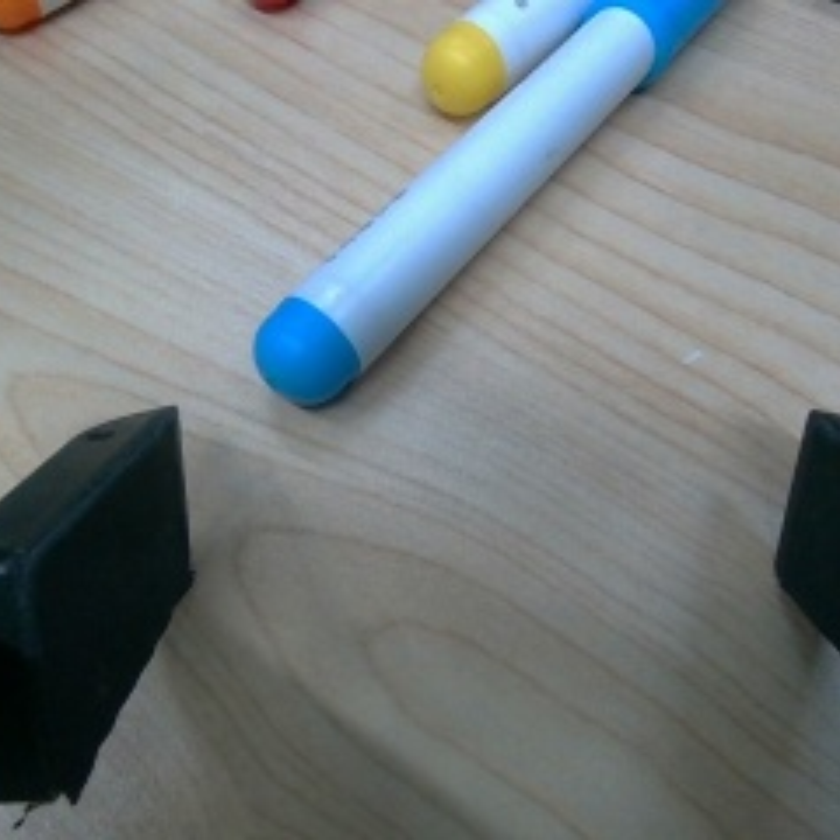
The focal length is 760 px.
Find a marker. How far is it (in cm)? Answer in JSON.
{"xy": [355, 306], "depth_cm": 10.6}
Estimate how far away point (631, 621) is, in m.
0.098
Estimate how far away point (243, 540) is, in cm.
10.4
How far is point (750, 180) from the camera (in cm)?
13.4
